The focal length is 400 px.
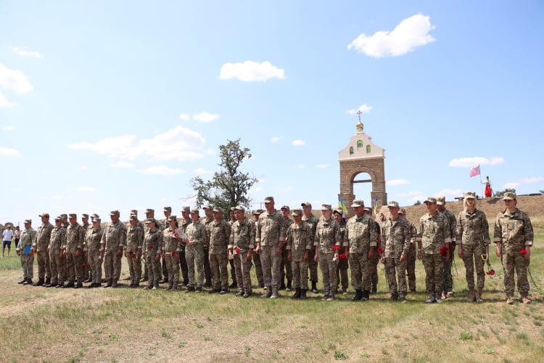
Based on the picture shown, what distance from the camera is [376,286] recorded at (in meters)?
9.82

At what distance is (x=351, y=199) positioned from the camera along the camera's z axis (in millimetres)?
36625

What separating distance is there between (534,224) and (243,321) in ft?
82.6

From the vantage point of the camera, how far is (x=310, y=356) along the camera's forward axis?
5352 millimetres

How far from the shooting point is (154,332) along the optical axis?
667 cm

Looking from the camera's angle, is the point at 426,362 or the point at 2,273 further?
the point at 2,273

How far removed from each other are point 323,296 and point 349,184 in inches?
1123

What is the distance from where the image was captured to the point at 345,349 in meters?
5.57

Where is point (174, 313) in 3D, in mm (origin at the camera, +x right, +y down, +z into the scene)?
(-1946, 2626, 7918)

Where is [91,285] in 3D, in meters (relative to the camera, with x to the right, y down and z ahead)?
(-5.24, 3.02, 11.50)

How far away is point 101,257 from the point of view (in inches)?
451

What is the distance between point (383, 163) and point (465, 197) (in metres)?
29.0

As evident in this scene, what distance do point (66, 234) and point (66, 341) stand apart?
21.6 ft

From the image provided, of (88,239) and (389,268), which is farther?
(88,239)

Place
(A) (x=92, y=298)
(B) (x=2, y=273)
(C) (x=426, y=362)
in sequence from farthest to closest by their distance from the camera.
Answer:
(B) (x=2, y=273)
(A) (x=92, y=298)
(C) (x=426, y=362)

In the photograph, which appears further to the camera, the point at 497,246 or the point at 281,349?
the point at 497,246

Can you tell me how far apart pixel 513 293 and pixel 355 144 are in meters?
31.0

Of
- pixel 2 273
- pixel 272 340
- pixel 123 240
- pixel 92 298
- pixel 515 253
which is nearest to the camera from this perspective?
pixel 272 340

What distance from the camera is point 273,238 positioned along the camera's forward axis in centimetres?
937

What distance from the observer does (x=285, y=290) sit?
10.1 m

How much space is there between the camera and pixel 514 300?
7543mm

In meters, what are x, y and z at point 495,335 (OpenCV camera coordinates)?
(3.26, 2.23, 5.78)

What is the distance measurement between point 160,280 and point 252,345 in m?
7.00
